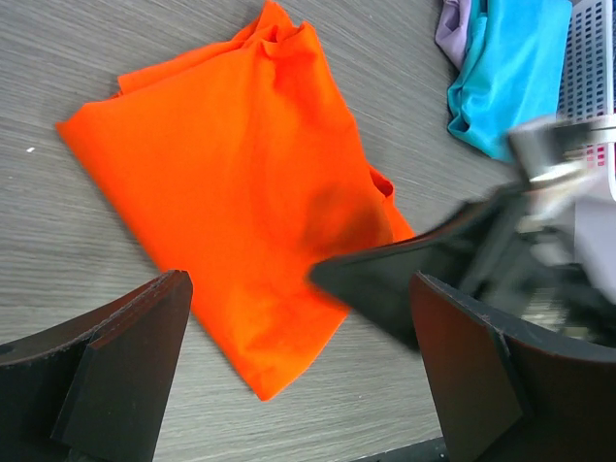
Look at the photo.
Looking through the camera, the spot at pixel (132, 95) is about 22.0 centimetres away.
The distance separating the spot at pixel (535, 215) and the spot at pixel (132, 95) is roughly 23.3 centimetres.
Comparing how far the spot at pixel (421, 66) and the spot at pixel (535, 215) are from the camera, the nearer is the spot at pixel (535, 215).
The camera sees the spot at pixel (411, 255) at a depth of 20.7 centimetres.
